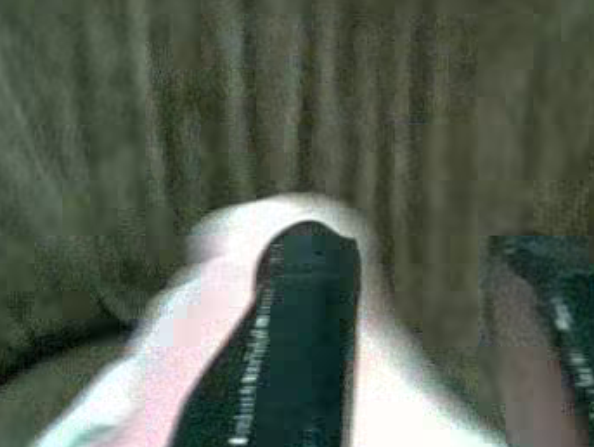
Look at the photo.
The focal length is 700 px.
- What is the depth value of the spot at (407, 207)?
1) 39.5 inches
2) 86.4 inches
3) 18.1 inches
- 3) 18.1 inches
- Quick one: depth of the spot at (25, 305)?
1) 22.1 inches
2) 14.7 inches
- 1) 22.1 inches
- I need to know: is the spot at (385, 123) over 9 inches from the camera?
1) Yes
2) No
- 1) Yes
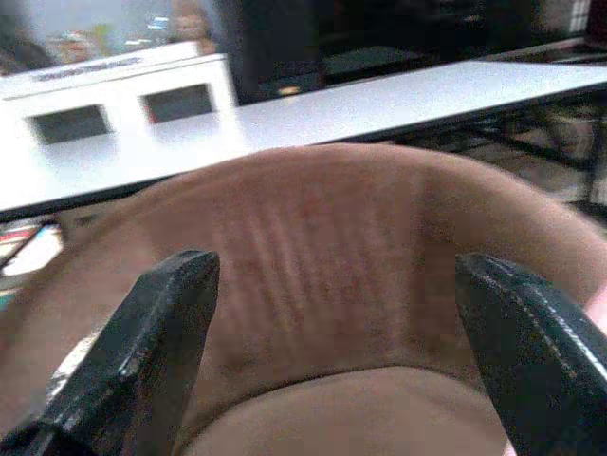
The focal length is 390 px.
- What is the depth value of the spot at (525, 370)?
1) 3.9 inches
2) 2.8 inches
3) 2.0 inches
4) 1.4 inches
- 2) 2.8 inches
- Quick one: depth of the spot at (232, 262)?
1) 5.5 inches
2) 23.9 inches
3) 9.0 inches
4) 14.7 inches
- 2) 23.9 inches
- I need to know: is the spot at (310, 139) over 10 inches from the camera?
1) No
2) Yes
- 2) Yes
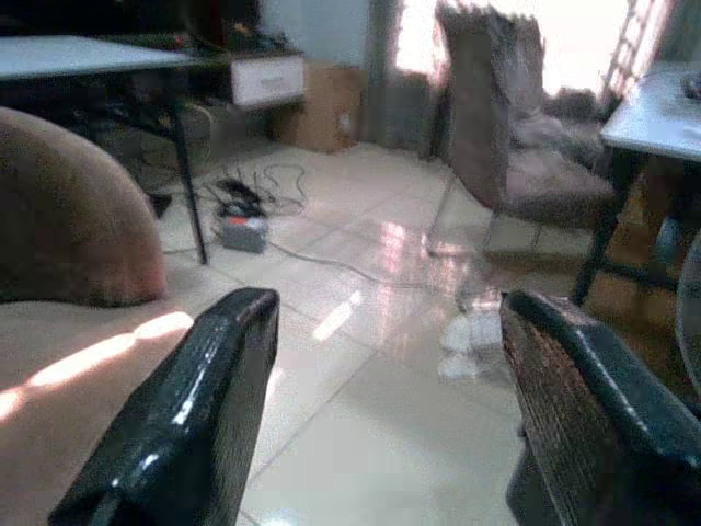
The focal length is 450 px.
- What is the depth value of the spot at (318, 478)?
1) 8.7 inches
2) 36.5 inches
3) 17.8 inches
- 2) 36.5 inches
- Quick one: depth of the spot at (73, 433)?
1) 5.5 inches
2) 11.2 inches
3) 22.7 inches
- 3) 22.7 inches
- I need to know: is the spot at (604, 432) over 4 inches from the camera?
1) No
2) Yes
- 1) No
